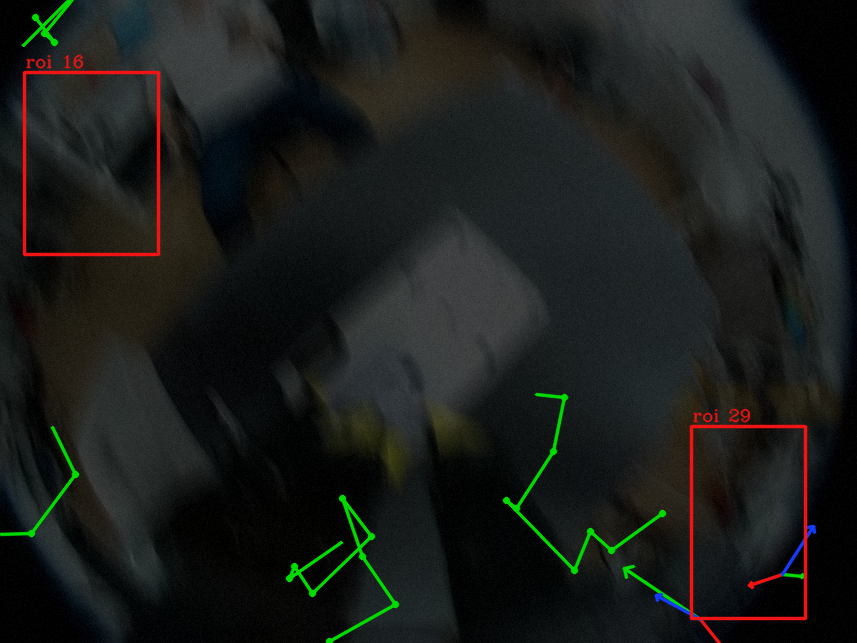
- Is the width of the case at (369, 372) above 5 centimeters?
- Nope
